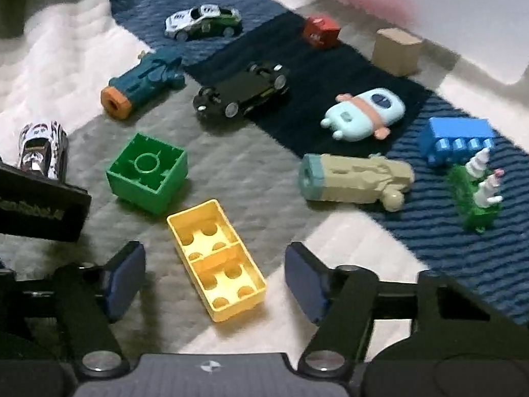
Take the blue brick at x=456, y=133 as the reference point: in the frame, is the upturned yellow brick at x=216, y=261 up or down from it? down
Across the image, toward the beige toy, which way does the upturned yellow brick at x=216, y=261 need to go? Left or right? right
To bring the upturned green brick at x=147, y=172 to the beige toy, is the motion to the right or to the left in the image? right
